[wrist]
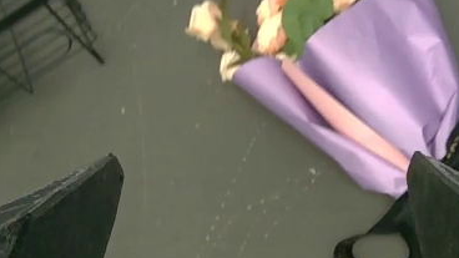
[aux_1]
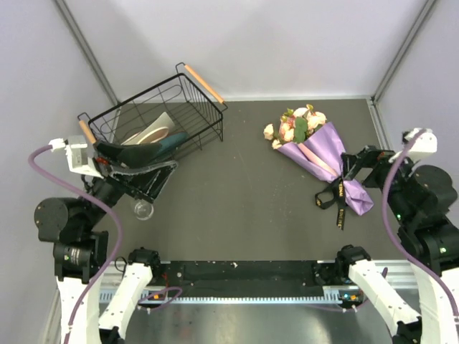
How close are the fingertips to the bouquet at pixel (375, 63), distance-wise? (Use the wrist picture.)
354 mm
